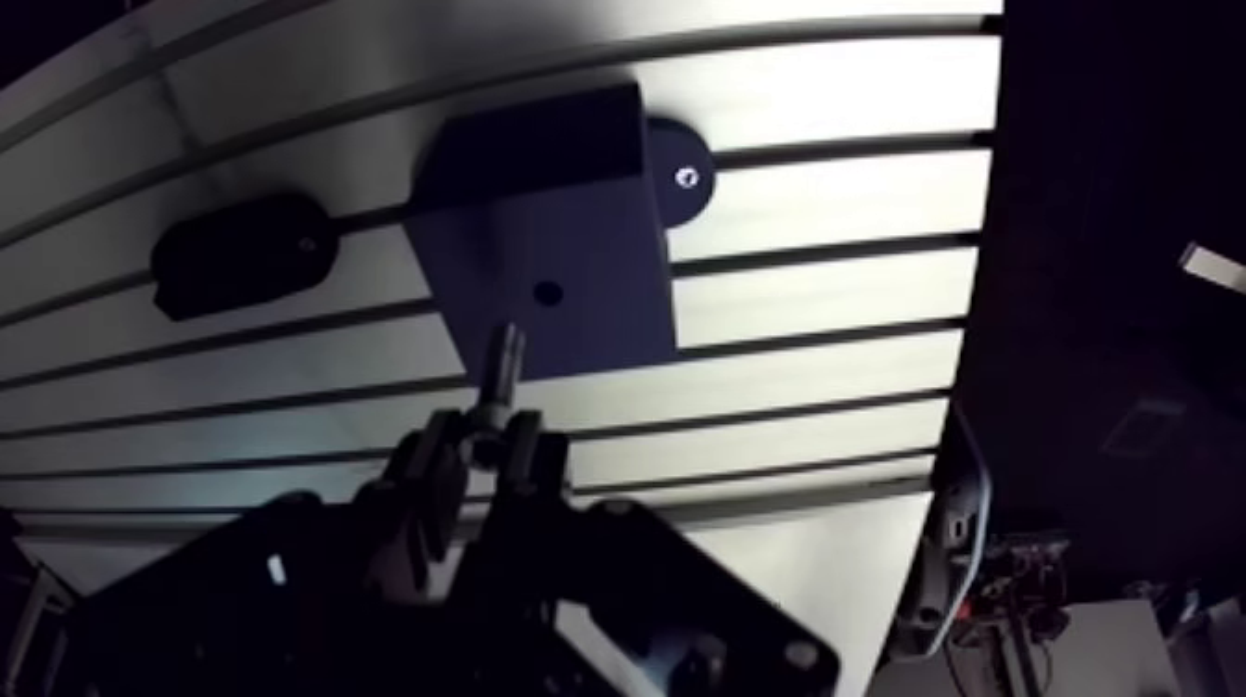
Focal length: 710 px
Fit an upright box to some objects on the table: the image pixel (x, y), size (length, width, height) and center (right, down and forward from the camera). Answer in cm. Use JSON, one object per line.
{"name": "black plastic part", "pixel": [275, 247], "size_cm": [9.9, 3.9, 2.5], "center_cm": [-17.2, -4.2, 28.1]}

